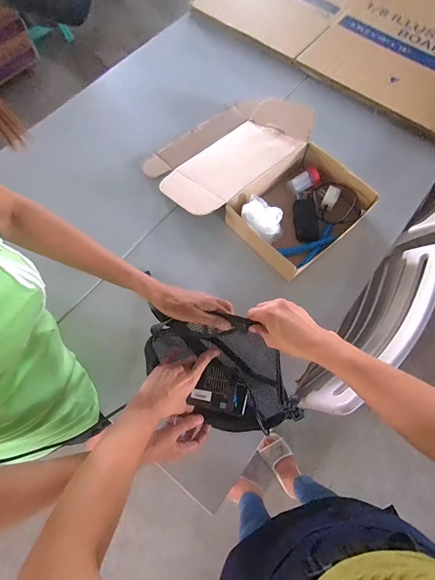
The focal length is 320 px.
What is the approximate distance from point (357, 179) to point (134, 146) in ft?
1.850

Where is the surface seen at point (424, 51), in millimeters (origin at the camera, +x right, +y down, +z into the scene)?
(639, -736, 993)

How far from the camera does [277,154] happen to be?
777mm

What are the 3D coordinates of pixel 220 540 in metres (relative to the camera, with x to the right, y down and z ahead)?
(0.010, 0.932, 1.200)

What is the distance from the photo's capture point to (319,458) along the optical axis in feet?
4.561

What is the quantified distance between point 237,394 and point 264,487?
0.989 meters

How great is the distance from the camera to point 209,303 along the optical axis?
1.656 feet

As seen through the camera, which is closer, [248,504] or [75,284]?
[75,284]

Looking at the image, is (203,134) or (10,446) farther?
(203,134)

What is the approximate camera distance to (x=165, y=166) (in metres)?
0.818

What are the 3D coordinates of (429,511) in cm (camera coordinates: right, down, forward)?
(85.0, 89.1, 129.3)

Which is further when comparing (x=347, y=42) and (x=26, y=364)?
(x=347, y=42)

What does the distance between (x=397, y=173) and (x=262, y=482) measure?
4.066 ft

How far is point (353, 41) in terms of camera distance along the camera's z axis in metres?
0.991

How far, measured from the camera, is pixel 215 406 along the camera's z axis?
0.527m

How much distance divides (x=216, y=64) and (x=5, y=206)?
0.887 m

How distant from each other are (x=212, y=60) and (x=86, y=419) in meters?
1.078

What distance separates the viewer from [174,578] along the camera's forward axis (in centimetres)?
114.1

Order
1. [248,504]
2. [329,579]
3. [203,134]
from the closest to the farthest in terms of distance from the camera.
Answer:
[329,579], [203,134], [248,504]

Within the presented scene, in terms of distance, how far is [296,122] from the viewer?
80.0cm

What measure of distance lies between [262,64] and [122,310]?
87.1 centimetres

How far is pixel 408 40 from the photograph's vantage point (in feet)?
3.387

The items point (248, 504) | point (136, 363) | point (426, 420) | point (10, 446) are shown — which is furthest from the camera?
point (248, 504)
